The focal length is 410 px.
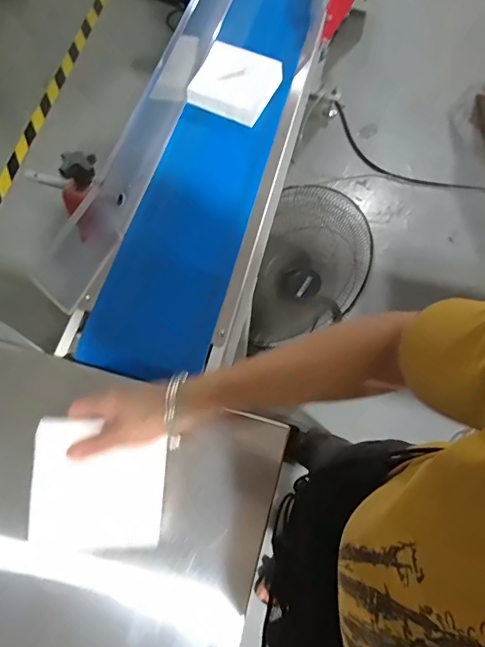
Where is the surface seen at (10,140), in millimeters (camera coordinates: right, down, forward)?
(-941, -740, 1663)

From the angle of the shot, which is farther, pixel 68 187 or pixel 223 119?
pixel 223 119

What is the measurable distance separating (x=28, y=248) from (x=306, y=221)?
3.868 feet

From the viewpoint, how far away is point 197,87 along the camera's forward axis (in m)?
0.635

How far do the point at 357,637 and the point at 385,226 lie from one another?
61.86 inches

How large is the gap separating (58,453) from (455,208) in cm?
171.1

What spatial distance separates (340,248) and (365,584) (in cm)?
107.3

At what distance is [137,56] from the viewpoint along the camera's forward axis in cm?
208.9

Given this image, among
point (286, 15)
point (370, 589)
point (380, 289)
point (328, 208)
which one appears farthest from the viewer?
point (380, 289)

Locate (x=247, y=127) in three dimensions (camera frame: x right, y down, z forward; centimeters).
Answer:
(0.8, -30.3, 63.4)

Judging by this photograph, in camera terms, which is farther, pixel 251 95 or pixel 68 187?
pixel 251 95

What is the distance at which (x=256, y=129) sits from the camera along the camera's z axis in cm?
63.4

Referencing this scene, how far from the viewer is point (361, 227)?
115.7 cm

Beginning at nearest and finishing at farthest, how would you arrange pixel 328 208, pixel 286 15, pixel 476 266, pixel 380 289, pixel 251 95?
1. pixel 251 95
2. pixel 286 15
3. pixel 328 208
4. pixel 380 289
5. pixel 476 266

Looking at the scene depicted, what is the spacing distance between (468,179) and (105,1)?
6.256 feet

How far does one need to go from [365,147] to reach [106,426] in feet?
5.602

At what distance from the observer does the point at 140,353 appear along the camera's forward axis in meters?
0.541

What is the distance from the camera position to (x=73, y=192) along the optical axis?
20.09 inches

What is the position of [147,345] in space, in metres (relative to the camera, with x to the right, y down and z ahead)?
(-0.127, 0.029, 0.548)

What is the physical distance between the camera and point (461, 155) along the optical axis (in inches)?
68.03

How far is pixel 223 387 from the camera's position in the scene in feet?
1.306

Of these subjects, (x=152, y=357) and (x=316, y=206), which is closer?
(x=152, y=357)

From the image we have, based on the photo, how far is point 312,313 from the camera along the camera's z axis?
4.795 feet
